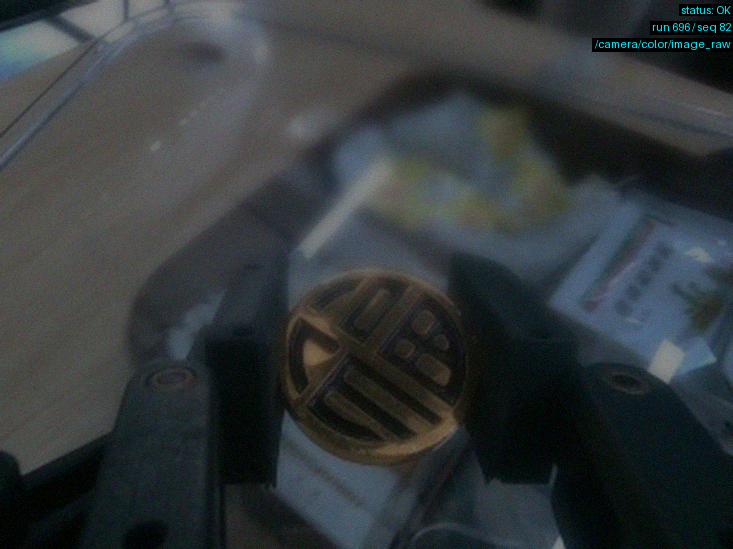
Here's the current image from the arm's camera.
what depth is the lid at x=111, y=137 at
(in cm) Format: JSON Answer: {"value_cm": 33.6}
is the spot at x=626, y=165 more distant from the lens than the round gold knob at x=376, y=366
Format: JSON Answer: {"value": true}
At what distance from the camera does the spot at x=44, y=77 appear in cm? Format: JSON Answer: {"value_cm": 37.3}
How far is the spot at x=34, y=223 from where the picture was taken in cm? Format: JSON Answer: {"value_cm": 28.3}
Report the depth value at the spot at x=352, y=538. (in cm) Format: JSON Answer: {"value_cm": 17.4}
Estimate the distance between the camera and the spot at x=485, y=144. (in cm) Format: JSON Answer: {"value_cm": 29.8}
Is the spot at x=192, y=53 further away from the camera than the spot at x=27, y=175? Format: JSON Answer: {"value": true}
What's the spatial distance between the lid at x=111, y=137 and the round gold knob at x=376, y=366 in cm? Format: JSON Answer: {"value_cm": 32.0}
